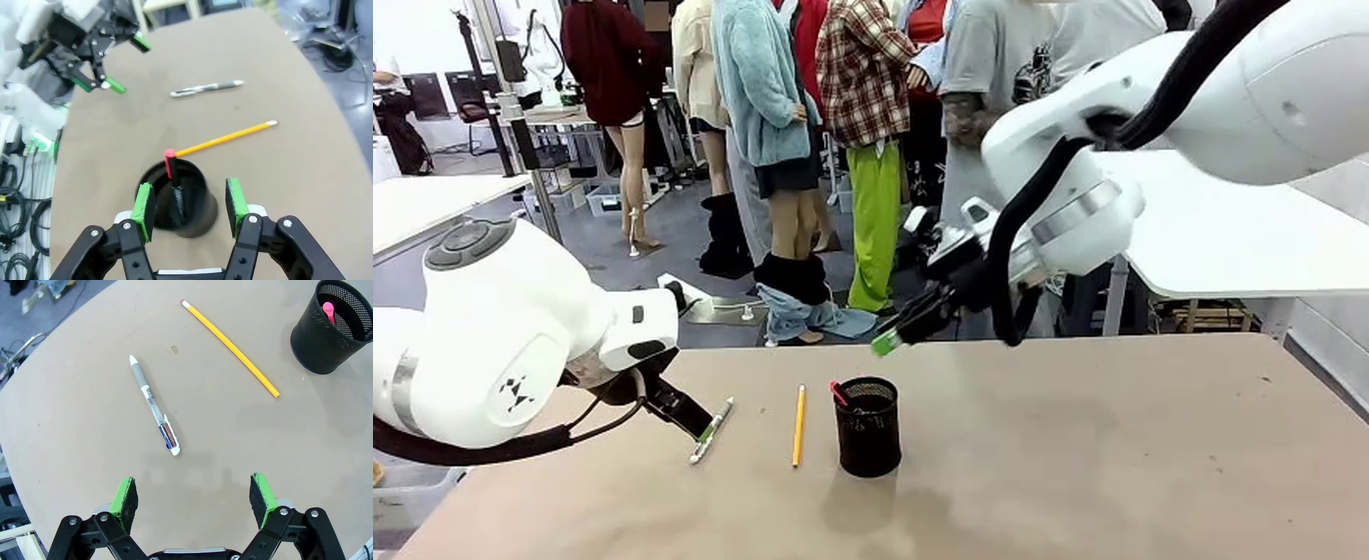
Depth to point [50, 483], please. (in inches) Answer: about 10.9 in
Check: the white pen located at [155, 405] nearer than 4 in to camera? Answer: no
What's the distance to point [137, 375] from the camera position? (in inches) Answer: about 10.4 in
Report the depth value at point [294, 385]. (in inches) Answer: about 9.5 in
